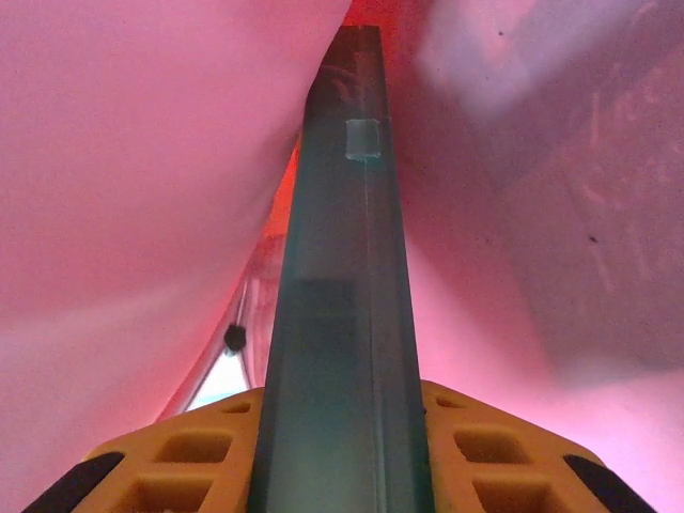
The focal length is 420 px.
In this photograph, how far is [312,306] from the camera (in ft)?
0.258

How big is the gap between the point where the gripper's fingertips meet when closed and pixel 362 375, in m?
0.028

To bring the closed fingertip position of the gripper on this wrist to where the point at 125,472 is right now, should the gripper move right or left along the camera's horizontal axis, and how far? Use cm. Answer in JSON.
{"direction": "left", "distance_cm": 3.1}

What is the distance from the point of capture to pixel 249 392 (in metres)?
0.086

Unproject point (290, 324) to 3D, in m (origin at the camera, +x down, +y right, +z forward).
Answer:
(0.013, -0.009, 0.076)

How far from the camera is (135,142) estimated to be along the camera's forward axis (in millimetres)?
97

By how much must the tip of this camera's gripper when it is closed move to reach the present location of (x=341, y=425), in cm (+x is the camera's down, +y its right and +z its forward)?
(-0.8, 0.0, -2.9)

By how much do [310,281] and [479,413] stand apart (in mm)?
40

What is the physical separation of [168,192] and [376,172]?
0.054 metres

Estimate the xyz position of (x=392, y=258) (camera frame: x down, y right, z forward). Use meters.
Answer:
(0.001, 0.011, 0.085)

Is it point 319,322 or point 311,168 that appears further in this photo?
point 311,168

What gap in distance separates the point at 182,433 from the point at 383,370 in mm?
36

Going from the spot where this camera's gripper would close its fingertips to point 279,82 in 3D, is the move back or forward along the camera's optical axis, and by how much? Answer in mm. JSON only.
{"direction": "forward", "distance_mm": 22}

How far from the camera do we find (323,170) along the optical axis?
10.2 centimetres

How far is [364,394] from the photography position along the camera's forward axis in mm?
68

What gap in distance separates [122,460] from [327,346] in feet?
0.116

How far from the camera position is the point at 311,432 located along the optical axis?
64 mm

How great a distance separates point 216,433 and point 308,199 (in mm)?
51

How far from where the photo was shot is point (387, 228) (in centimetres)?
9.0

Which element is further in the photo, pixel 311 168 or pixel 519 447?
pixel 311 168

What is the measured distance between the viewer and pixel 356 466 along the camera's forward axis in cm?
6.0

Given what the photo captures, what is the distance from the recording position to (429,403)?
8.1 cm

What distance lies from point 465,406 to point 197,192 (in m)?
0.085

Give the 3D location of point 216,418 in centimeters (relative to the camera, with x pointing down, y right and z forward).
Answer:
(2.9, -2.2, 7.5)

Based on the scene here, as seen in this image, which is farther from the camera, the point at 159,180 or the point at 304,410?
the point at 159,180
